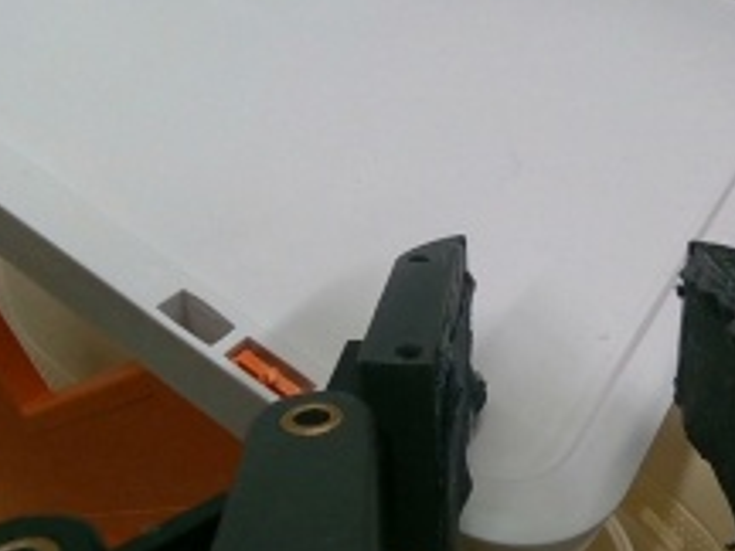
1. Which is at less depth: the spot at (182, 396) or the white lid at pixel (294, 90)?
the spot at (182, 396)
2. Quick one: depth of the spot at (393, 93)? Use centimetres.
16.4 cm
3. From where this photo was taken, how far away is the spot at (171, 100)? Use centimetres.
14.9 cm
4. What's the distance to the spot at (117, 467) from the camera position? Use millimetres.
152 mm
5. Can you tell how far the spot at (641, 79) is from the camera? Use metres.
0.188 m
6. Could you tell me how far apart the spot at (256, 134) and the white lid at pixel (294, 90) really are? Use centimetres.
1.7 cm
